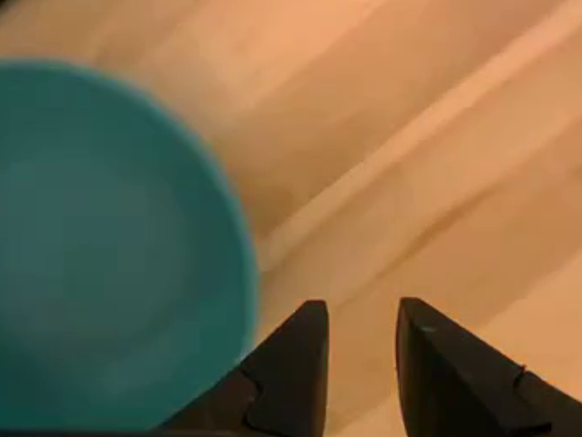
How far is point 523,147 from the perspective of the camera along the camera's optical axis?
9.60 inches

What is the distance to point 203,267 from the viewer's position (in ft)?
0.806

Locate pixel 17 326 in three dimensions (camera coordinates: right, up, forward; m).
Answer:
(-0.121, -0.048, 0.248)

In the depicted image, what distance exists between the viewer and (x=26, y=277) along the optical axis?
249 mm

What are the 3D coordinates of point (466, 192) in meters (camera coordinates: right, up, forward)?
(0.079, 0.012, 0.246)

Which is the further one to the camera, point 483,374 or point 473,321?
point 473,321

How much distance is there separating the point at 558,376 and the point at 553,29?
0.158 metres

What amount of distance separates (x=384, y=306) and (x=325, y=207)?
0.053m

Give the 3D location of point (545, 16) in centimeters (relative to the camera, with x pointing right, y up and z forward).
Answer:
(11.2, 8.9, 24.0)

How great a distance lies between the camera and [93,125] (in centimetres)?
23.2

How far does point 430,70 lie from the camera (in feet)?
0.797

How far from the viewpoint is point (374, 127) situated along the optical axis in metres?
0.245

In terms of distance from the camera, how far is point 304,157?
0.811 ft

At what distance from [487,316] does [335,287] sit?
2.81 inches

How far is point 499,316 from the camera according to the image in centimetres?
24.9

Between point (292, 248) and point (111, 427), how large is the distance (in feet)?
0.376

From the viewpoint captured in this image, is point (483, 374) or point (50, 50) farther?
point (50, 50)

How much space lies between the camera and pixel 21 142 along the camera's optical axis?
0.236m

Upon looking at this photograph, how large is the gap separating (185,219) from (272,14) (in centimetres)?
9.7

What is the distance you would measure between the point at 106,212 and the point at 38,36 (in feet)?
0.271
